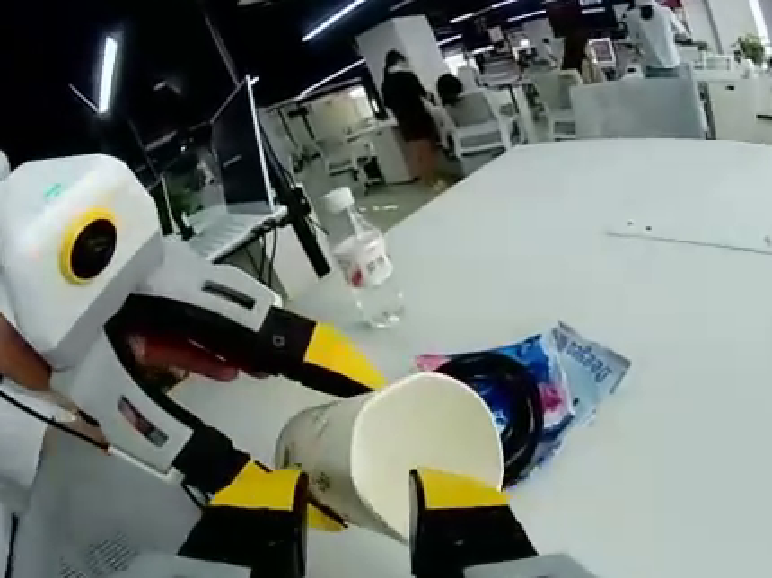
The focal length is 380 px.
Towing the paper cup and the bottle at pixel x=356, y=241 away from the lens together, is the bottle at pixel x=356, y=241 the trailing one?
Answer: no
If someone said the bottle at pixel x=356, y=241 is nearer the camera than the paper cup, would they be wrong or right?
Answer: wrong
